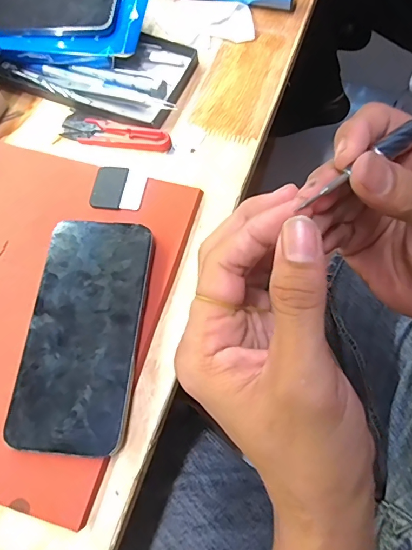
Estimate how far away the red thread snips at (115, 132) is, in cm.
39.0
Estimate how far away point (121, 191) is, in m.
0.355
